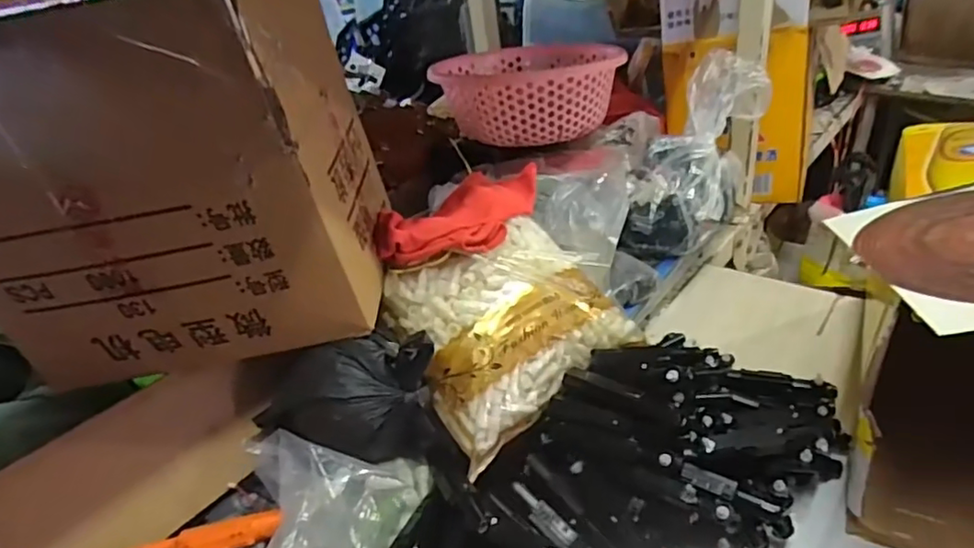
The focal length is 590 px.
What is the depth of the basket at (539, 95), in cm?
90.4
